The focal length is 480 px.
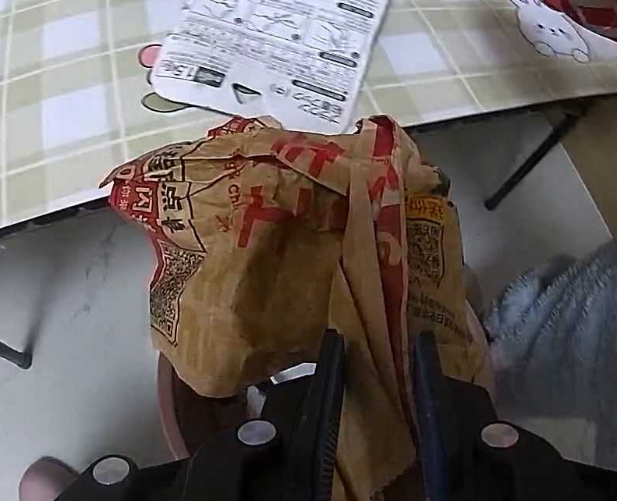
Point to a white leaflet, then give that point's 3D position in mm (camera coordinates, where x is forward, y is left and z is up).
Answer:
(293,13), at (245, 11, 131)

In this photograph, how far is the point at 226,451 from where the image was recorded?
7.7cm

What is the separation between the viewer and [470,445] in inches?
3.01

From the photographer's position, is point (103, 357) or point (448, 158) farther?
point (448, 158)

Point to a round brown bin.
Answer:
(203, 415)

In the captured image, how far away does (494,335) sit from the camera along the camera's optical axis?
466 millimetres

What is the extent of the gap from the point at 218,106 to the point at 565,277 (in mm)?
334

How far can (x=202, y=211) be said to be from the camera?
0.161m

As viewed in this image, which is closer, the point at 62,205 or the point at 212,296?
the point at 212,296

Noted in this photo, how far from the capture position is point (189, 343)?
6.16 inches

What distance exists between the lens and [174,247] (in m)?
0.165

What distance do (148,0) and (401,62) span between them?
0.528 feet

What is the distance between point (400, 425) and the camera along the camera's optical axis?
12.1 cm

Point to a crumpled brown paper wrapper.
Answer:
(285, 239)

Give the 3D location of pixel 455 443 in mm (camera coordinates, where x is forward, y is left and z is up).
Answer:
(77, -25, -34)

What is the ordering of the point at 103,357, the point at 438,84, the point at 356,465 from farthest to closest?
the point at 103,357 → the point at 438,84 → the point at 356,465

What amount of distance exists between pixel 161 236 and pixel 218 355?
48 mm

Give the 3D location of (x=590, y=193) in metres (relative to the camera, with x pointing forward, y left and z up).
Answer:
(0.884, -0.592, 0.116)

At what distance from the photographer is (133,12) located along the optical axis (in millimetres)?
249

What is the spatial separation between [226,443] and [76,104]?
0.207 meters
